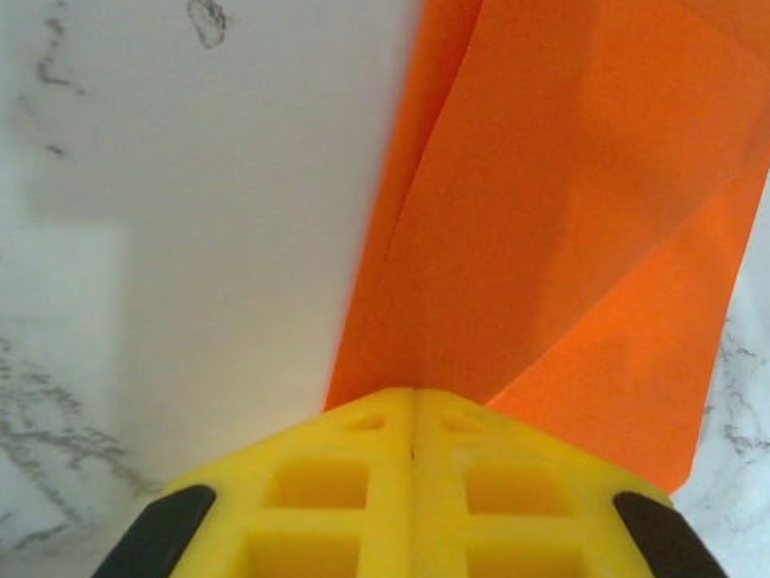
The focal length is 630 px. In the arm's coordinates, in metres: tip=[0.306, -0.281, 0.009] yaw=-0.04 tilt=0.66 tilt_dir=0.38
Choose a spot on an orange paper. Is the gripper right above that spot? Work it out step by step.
Orange paper: at (591, 121)
Where the gripper would land: (413, 424)
Error right in the picture ~ 0.031 m
Error up in the picture ~ 0.044 m
Picture right, in the arm's axes = (cos(yaw), sin(yaw)) = (cos(-0.04), sin(-0.04)) = (0.999, -0.040)
Picture up, in the arm's axes = (-sin(yaw), cos(yaw)) = (0.040, 0.999)
Move = error right * picture right + error up * picture up = 0.031 * (0.999, -0.040) + 0.044 * (0.040, 0.999) = (0.033, 0.043) m
Goal = tip + move = (0.306, -0.281) + (0.033, 0.043) = (0.339, -0.238) m
Distance to move = sqrt(0.033**2 + 0.043**2) = 0.054 m
Lined up (within 0.02 m)? 0.054 >= 0.02, so no
